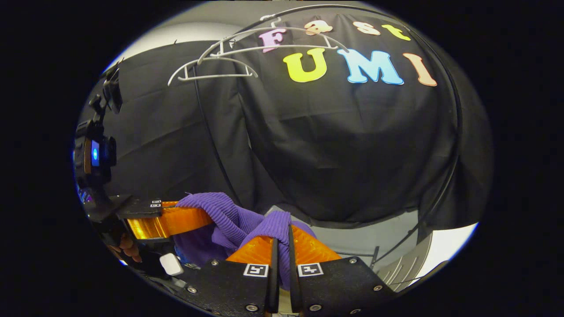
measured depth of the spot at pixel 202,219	11.6 centimetres.
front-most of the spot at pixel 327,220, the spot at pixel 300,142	The spot at pixel 300,142.
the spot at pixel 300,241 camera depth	9.6 centimetres.
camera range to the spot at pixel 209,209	11.5 centimetres.
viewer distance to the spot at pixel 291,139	76.6 centimetres.
